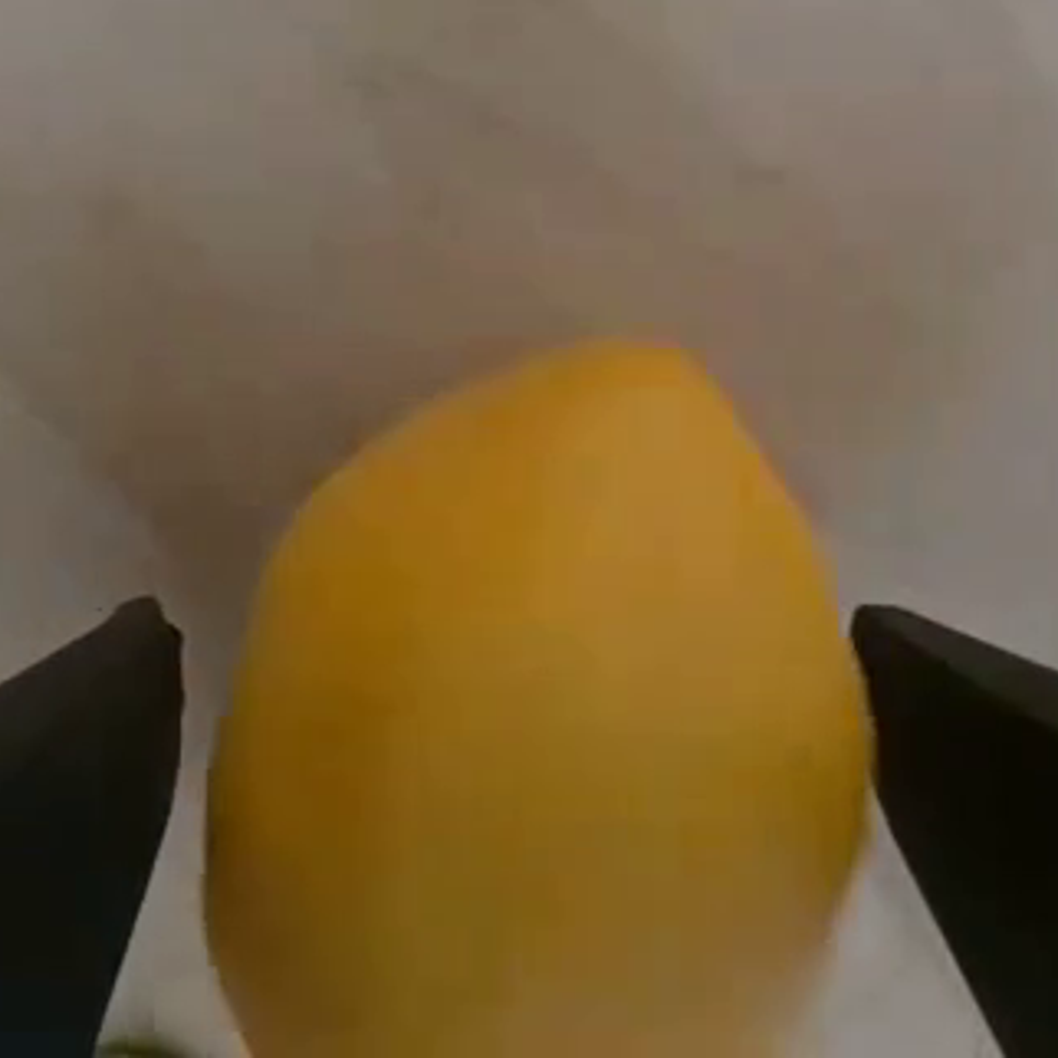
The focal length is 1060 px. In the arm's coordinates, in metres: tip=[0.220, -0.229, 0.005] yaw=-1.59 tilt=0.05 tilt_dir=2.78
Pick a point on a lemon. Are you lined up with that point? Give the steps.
Lemon: at (537, 694)
Where the gripper would land: (527, 650)
Gap right in the picture ≈ -0.002 m
Gap up in the picture ≈ 0.017 m (measured in the arm's xy plane; from this camera angle, the point appears below the landing spot)
Picture right, in the arm's axes = (cos(yaw), sin(yaw)) = (cos(-1.59), sin(-1.59)) = (-0.019, -1.000)
Picture up, in the arm's axes = (-sin(yaw), cos(yaw)) = (1.000, -0.019)
Move = gap right × picture right + gap up × picture up = -0.002 × (-0.019, -1.000) + 0.017 × (1.000, -0.019) = (0.017, 0.002) m
Target = tip + move = (0.220, -0.229) + (0.017, 0.002) = (0.237, -0.227) m
Distance to move = √(0.017² + 0.002²) = 0.017 m
Lined up (within 0.02 m)? 0.017 < 0.02, so yes
